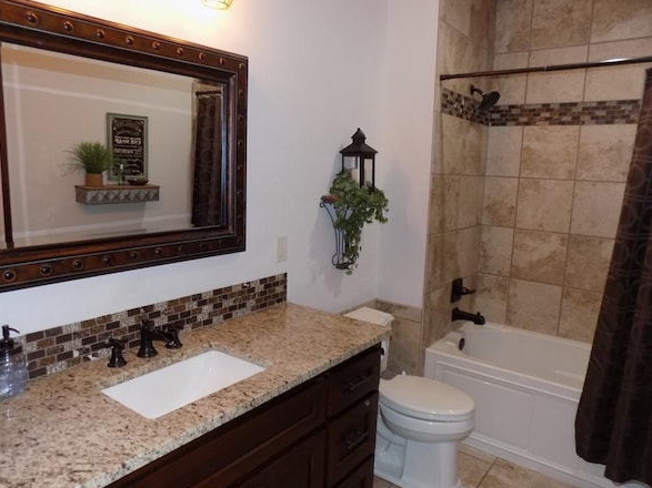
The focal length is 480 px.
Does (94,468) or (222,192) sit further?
(222,192)

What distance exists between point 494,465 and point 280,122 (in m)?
2.11

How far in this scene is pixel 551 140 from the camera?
9.90 feet

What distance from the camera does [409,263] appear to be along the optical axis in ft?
8.93

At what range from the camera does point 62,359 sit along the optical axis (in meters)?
1.39

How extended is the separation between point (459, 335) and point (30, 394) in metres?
2.44

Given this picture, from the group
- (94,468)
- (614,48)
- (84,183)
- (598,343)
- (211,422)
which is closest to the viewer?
(94,468)

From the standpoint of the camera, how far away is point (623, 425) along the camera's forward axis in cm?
216

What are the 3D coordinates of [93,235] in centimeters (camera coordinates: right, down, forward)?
(-70, -3, 145)

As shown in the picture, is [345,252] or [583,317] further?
[583,317]

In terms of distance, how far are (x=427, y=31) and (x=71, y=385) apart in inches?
90.5

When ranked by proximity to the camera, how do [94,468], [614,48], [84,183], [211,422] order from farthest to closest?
[614,48] > [84,183] > [211,422] > [94,468]

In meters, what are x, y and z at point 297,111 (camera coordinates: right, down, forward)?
(-0.13, -0.60, 2.15)

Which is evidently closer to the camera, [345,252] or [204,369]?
[204,369]

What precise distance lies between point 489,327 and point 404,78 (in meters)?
1.75

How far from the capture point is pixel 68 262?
4.44 ft

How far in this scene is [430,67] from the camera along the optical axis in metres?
2.53

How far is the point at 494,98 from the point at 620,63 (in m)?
0.91

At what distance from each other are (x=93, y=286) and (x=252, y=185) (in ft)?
2.47

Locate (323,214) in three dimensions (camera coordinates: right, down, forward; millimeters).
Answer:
(-12, -147, 2384)

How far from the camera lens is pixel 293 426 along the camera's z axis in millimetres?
1472

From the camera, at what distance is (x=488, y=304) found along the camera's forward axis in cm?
337

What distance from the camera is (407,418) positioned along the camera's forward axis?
225 centimetres
